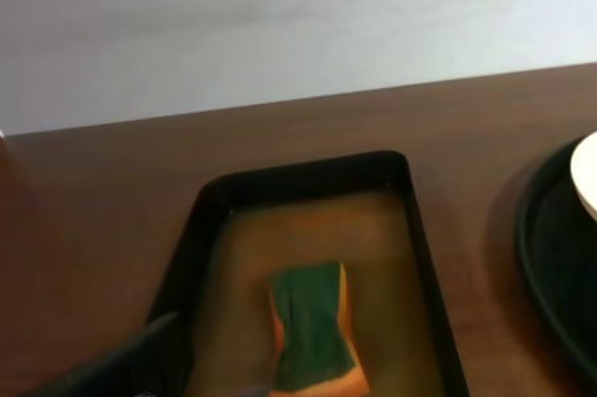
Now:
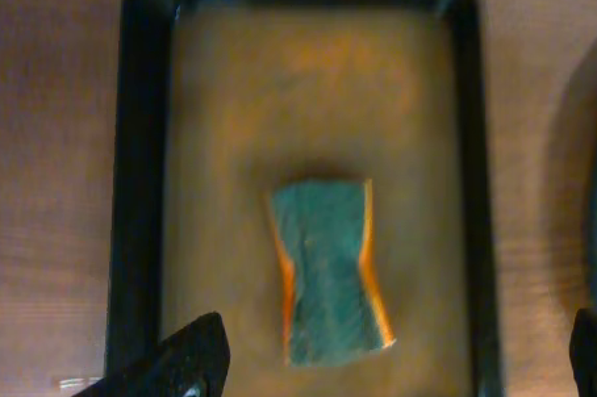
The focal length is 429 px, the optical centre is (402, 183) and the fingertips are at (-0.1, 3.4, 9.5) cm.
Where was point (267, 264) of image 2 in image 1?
[266, 345]
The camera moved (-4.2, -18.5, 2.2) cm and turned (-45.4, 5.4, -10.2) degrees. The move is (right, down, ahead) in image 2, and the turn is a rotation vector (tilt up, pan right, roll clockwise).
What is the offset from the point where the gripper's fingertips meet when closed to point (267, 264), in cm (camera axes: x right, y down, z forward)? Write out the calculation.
Same point in image 1: (266, 345)
Lens distortion: small
Without the rotation = (266, 345) rotated by (45.4, -5.4, 10.2) degrees = (214, -49)
Shift in y = -49 − 264 = -313 px
Pixels from centre = -49 − 183 = -232 px
Depth = (focal length × move down − pixels from centre × move ahead) ÷ shift = (429 × (-18.5) − (-232) × 2.2) ÷ (-313) = (-7936.5 − (-510.4)) ÷ (-313) = -7426.1 ÷ (-313) = 23.7 cm
Right of the camera = (x − centre x) × depth ÷ focal length = (267 − 402) × 23.7 ÷ 429 = -7.5 cm
Down from the camera = (y − centre y) × depth ÷ focal length = (264 − 183) × 23.7 ÷ 429 = 4.5 cm
Offset = (right, down, depth) − fingertips = (-7.5, 4.5, 23.7) − (-0.1, 3.4, 9.5) = (-7.4, 1.1, 14.2) cm
Is that point where the fingertips would close? no
